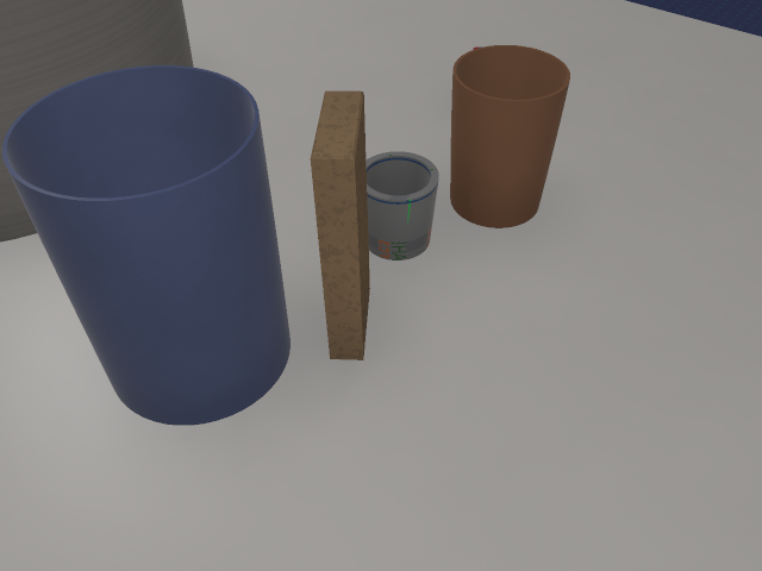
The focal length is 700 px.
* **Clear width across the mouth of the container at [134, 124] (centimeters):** 7.9
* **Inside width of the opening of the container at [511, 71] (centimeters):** 5.2
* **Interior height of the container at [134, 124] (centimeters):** 11.1
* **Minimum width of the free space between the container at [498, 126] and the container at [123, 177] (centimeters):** 11.1
